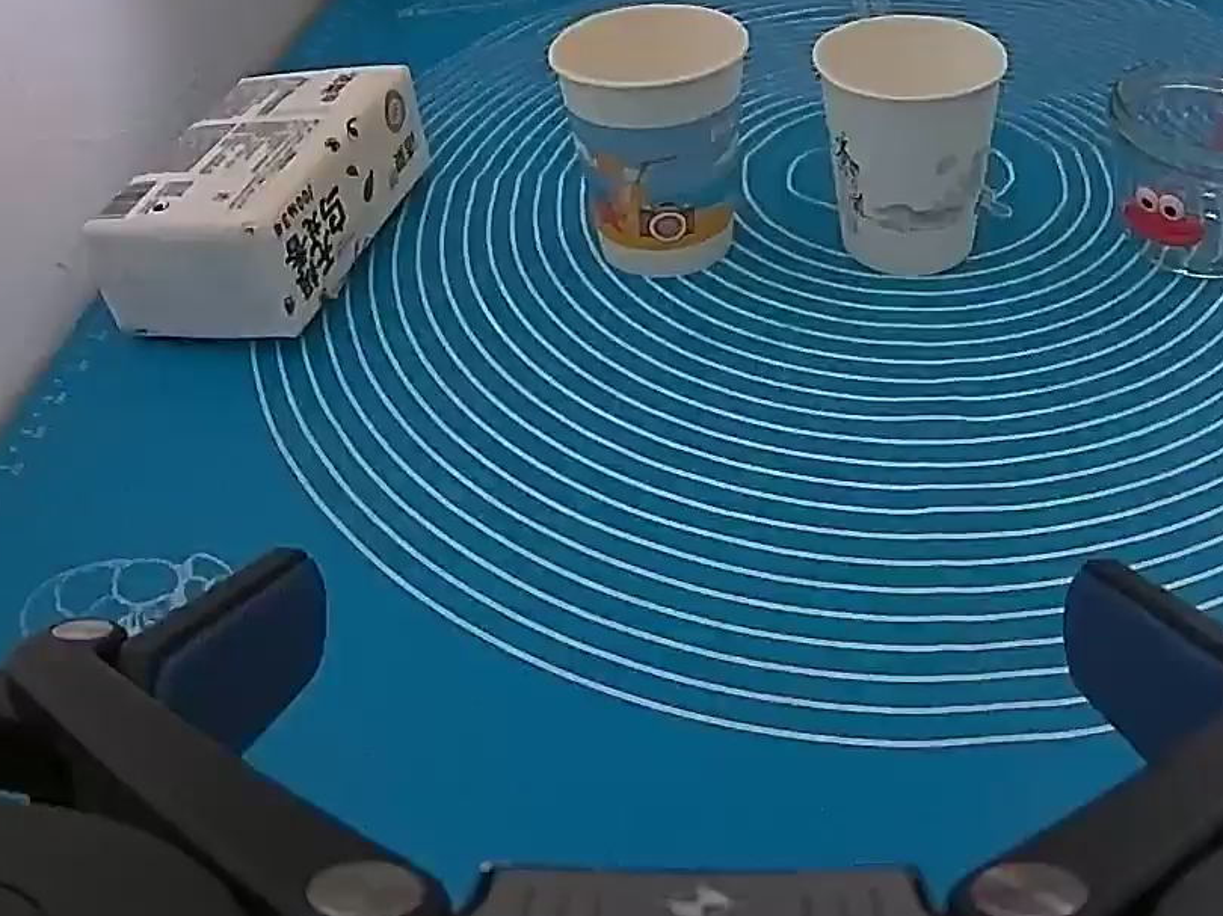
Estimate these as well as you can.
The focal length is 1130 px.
Suppose someone mistakenly exchanged the positions of the tissue pack and the ink drawing. Would the tissue pack end up on the left or right of the ink drawing from this camera's view?
right
When adding a border on one side to centre the tissue pack, which side is left without a border, right or left?
right
